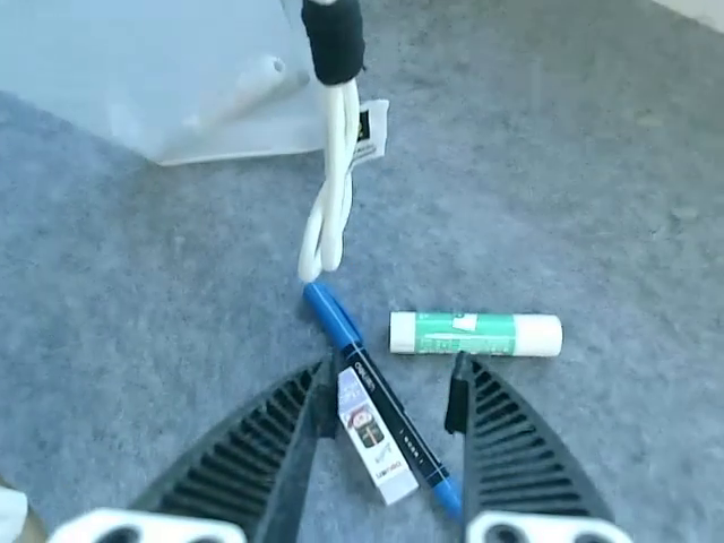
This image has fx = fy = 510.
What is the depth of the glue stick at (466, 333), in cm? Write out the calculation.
Real size ≈ 8.2 cm
Endpoints: (389, 331), (562, 336)
Size in the image = √((562 − 389)² + (336 − 331)²) = 173 px
Distance = focal length × real size ÷ size in the image = 510 × 8.2 ÷ 173 = 24.2 cm
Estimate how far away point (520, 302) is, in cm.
26.9
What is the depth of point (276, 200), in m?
0.304
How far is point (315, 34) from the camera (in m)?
0.158
